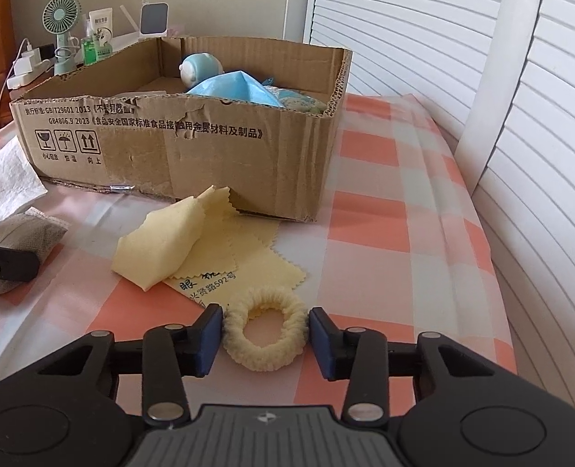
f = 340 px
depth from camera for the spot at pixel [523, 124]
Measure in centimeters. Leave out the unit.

25.2

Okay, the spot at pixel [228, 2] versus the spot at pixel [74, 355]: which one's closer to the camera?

spot at pixel [74, 355]

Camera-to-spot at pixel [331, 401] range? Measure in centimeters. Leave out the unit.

13.7

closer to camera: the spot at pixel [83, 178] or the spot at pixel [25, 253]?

spot at pixel [25, 253]

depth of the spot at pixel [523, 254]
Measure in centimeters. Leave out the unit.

27.0

